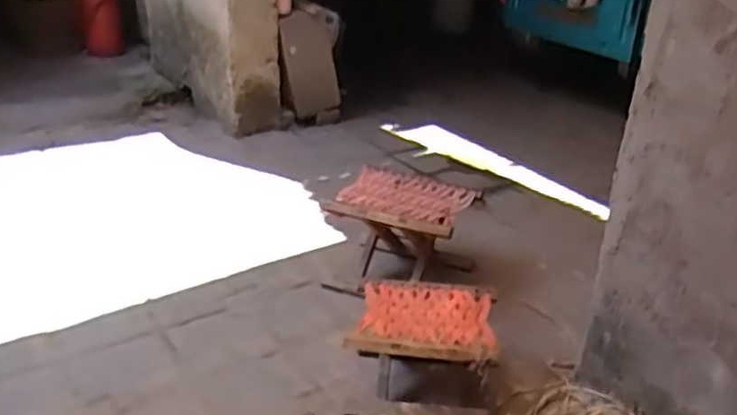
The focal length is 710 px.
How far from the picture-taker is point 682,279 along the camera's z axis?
118.1 cm

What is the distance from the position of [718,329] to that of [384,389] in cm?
62.5

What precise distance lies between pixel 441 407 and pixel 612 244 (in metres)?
0.45

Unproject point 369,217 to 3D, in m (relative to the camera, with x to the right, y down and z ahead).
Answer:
(0.004, 0.024, 1.689)

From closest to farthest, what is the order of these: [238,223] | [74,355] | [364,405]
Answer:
[364,405] < [74,355] < [238,223]

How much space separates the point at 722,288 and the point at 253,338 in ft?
3.21

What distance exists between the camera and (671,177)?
3.749 ft

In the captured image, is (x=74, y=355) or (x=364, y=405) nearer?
(x=364, y=405)

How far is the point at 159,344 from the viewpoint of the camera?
1581 mm

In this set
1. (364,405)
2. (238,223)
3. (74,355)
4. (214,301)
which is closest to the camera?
(364,405)

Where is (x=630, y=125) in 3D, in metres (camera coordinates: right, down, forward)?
(0.447, -0.141, 1.194)

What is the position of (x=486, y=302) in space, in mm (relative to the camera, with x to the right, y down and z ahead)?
(240, 193, 1432)

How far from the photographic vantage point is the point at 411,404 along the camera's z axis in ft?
4.50

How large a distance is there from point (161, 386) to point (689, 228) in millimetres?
1035

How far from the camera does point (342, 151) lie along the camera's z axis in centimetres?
272.2

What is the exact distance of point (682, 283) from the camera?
1.18 m

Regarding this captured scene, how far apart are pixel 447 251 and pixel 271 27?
1.26 metres

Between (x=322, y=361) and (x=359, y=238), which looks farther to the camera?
(x=359, y=238)

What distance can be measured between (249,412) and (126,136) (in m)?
1.67

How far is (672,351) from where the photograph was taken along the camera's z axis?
123.1 cm

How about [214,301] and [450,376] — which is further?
[214,301]

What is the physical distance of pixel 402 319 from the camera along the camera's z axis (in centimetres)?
136.2

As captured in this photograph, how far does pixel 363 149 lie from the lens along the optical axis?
2.74 metres
